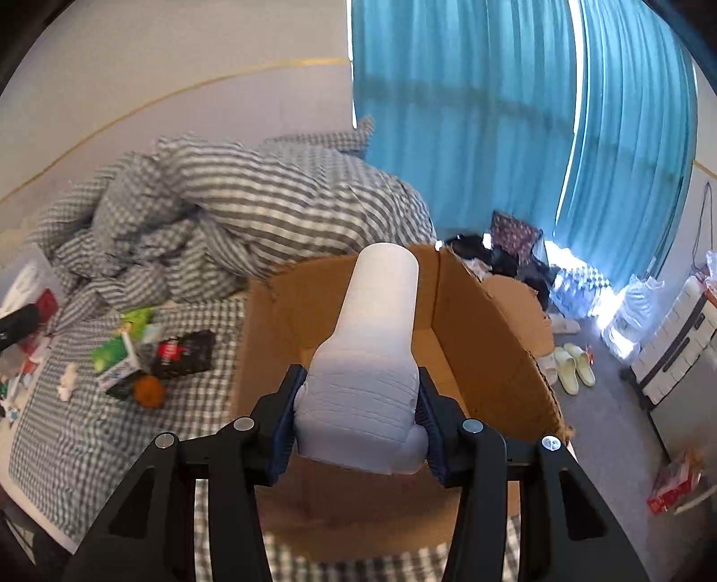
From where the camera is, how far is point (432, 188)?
1.47 meters

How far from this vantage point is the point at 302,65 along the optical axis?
88.0 centimetres

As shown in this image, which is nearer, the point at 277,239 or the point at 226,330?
the point at 277,239

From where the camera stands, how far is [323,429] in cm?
7.5

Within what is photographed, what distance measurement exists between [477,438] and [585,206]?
2.18 meters

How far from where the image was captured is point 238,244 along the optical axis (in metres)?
0.36

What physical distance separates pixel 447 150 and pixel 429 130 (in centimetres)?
16.0

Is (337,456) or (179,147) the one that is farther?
(179,147)

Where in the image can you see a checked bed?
[112,439]

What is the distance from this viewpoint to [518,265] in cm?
145.6

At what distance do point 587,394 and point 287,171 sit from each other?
4.549ft

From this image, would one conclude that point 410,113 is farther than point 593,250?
No

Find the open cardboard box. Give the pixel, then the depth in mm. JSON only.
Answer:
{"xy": [489, 322], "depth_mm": 252}

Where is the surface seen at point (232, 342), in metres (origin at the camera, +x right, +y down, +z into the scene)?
(-0.219, 0.073, 0.441)

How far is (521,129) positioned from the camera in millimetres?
1242

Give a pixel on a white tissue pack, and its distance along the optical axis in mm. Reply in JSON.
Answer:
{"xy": [368, 372], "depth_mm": 83}

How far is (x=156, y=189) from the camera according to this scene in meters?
0.38

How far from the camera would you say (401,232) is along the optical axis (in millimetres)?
394

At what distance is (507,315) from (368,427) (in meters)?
0.21

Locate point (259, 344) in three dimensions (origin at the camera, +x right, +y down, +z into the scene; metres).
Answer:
(-0.107, 0.047, 0.281)
